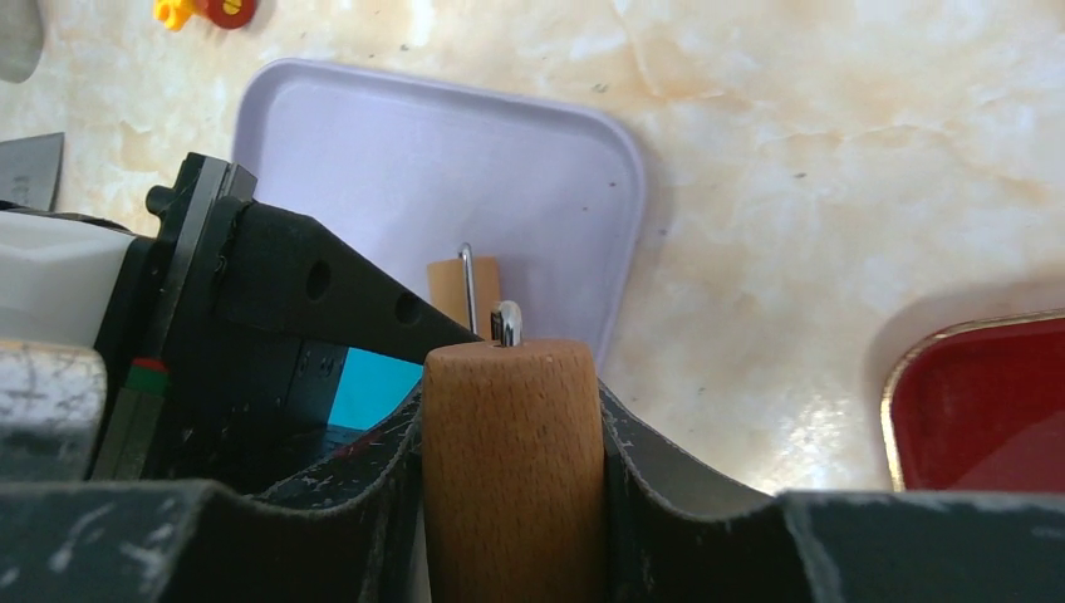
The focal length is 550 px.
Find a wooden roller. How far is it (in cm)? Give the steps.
Position in the image: (511, 420)
Edges: (424, 462), (603, 457)
Size in the image = √((603 - 424)² + (462 - 457)²) = 179 px
Actual size ≈ 2.9 cm
Distance from the camera = focal length × actual size / size in the image = 550 × 2.9 / 179 = 8.9 cm
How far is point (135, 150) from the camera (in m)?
0.334
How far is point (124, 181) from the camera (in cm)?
34.0
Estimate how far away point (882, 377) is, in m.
0.198
